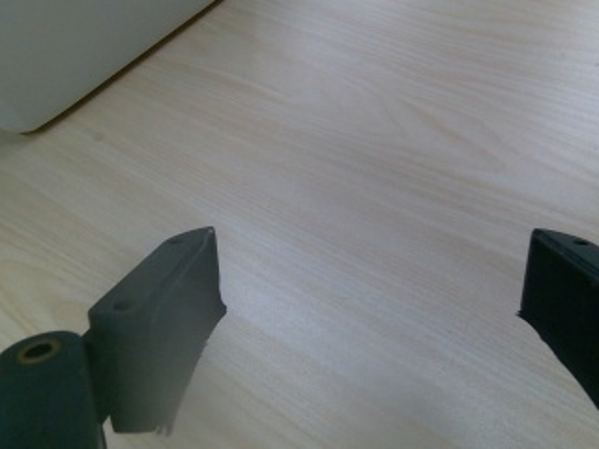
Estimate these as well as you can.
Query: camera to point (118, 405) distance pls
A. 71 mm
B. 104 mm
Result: A.
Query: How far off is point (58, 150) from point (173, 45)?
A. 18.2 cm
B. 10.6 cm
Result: B.
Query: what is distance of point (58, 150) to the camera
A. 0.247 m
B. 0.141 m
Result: A.
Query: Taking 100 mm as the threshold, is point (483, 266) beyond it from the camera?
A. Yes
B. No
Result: A.
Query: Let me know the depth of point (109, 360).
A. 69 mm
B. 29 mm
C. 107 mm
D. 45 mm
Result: A.
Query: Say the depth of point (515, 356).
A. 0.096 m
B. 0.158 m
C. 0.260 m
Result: B.
